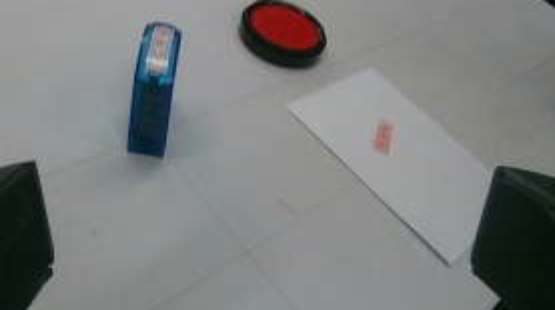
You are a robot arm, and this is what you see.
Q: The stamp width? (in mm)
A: 18 millimeters.
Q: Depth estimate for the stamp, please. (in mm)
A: 213 millimeters.
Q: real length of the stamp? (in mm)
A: 70 millimeters.
